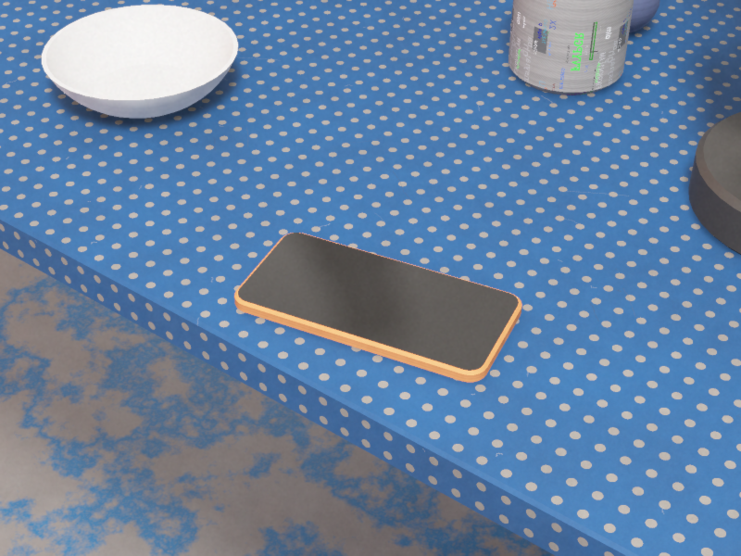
Which sits closer to the camera, the phone at 381,306 or the bowl at 140,59, in this frame?
Answer: the phone
Work out how far the surface at 158,110 is from the camera's viewpoint.
Answer: It's 83.3 cm away.
In the actual world, the surface at 547,489 is how far from the phone at 381,306?
Answer: ~14.9 cm
The surface at 151,43 — depth?
Answer: Close to 91.7 cm.
Between the surface at 547,489 and the surface at 108,42, which is at greater depth?
Answer: The surface at 108,42, I'd say.
Range to the surface at 264,287?
Answer: About 70.8 cm.
Distance of the surface at 426,431 from camera < 120 cm?
Answer: Yes.
